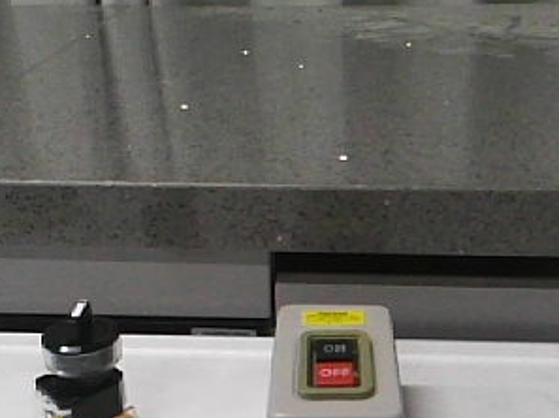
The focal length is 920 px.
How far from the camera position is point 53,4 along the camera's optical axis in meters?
1.095

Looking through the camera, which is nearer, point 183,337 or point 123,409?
point 123,409

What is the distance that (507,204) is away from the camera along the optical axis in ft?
1.606

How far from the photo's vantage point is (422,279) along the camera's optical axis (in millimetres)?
531

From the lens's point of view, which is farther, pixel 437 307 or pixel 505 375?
pixel 437 307

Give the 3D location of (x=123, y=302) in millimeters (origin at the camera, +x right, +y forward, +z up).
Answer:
(-93, 549, -56)

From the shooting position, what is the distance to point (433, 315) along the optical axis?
0.537m

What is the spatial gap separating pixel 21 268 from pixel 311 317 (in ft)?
0.612

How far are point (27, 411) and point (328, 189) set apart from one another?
19.5 centimetres

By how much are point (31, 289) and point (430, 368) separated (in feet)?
0.776

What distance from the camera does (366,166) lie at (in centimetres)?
52.6

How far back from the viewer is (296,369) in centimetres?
40.7

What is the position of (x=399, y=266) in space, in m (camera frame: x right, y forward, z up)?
(0.069, 0.530, -0.033)

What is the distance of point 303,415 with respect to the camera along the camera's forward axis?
1.240ft

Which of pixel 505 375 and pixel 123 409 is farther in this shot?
pixel 505 375

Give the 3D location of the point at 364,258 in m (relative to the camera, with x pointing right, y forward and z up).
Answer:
(0.049, 0.531, -0.029)

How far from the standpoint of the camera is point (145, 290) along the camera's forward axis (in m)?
0.543

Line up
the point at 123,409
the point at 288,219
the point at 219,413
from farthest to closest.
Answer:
the point at 288,219
the point at 219,413
the point at 123,409

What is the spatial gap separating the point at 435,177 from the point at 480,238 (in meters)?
0.041

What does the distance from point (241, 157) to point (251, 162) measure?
0.014 metres

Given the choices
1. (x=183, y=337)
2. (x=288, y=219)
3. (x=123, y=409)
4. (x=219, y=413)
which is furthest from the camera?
(x=183, y=337)

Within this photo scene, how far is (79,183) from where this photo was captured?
50.6cm

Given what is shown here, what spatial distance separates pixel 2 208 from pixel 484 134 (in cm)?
29.3
